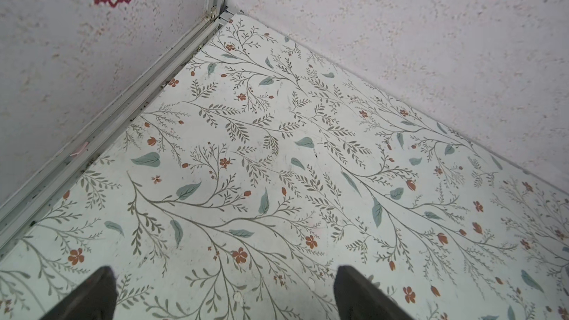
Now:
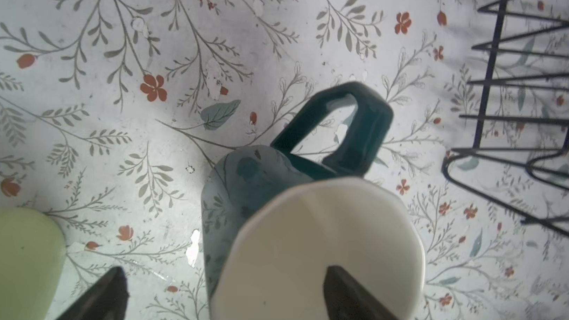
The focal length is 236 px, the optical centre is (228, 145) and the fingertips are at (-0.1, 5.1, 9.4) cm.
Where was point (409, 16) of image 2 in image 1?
[412, 289]
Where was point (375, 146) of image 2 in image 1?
out of view
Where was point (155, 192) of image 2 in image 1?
out of view
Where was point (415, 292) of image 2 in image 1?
out of view
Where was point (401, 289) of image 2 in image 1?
out of view
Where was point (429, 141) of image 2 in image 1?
out of view
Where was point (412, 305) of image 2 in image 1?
out of view
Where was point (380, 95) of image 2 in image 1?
out of view
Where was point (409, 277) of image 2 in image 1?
out of view
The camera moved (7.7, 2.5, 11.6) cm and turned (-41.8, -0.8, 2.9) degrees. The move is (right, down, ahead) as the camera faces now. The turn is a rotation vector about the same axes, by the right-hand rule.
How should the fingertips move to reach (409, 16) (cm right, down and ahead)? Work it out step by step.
In image 1: (412, 289)
Lens distortion: small, but non-square pixels can throw off triangulation
Depth ≈ 19.5 cm
Right of the camera ≈ 15.2 cm
Down from the camera ≈ -10.1 cm
Offset = (right, down, depth) − fingertips = (15.2, -10.1, 19.5) − (-0.1, 5.1, 9.4) = (15.3, -15.2, 10.1) cm
Would closing now pinch that exact spot? no
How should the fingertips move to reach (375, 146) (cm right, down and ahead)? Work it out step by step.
In image 1: out of view, so can't triangulate
Depth ≈ 9.1 cm
Right of the camera = (x − centre x) × depth / focal length = (375 − 228) × 9.1 / 236 = 5.7 cm
Down from the camera = (y − centre y) × depth / focal length = (146 − 145) × 9.1 / 236 = 0.0 cm
Offset = (right, down, depth) − fingertips = (5.7, 0.0, 9.1) − (-0.1, 5.1, 9.4) = (5.8, -5.1, -0.3) cm
Would closing now pinch that exact spot? no
